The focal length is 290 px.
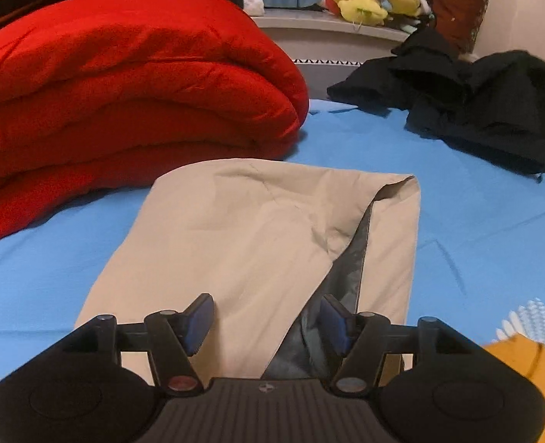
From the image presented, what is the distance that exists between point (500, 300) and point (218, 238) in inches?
10.24

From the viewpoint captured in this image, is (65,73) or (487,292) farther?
(487,292)

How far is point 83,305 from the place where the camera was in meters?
0.189

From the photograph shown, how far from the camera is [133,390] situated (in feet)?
0.171

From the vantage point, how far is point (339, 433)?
4.3 cm

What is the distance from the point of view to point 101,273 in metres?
0.195

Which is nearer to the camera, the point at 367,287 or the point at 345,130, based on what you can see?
the point at 367,287

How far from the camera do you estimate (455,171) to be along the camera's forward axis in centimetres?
35.2

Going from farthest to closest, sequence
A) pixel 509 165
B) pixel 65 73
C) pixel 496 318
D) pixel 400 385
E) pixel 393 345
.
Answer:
pixel 509 165 → pixel 496 318 → pixel 65 73 → pixel 393 345 → pixel 400 385

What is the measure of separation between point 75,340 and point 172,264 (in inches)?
4.74

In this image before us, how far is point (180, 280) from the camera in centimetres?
18.1

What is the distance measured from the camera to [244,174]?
24.2 centimetres

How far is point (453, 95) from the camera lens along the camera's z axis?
478 mm

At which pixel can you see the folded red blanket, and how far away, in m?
(123, 88), 0.187 m

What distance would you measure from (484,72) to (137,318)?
757 mm

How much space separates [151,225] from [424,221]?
26.0cm

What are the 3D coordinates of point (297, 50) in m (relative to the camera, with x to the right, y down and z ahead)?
(0.069, -0.469, 0.692)

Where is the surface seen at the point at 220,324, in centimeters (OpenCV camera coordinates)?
(-3.2, 6.2, 16.5)
